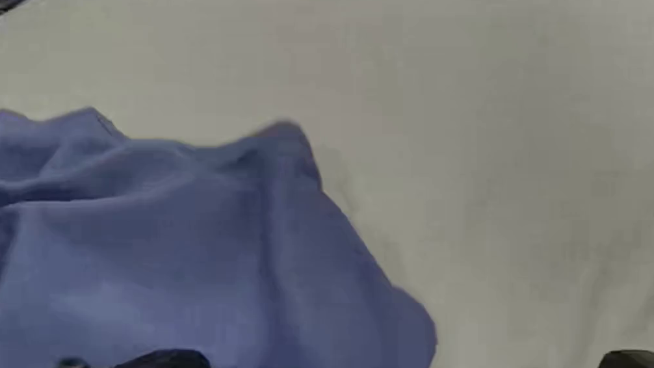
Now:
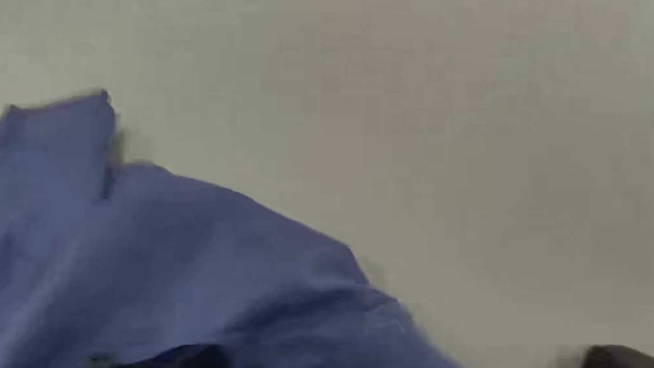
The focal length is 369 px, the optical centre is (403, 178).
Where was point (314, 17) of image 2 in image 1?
out of view
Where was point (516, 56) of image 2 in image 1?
out of view
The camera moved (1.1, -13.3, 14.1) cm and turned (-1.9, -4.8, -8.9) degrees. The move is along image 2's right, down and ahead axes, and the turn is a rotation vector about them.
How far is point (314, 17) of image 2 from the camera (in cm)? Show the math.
In image 1: out of view, so can't triangulate
Depth ≈ 23.7 cm
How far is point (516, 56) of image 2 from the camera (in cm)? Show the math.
In image 1: out of view, so can't triangulate
Depth ≈ 22.5 cm
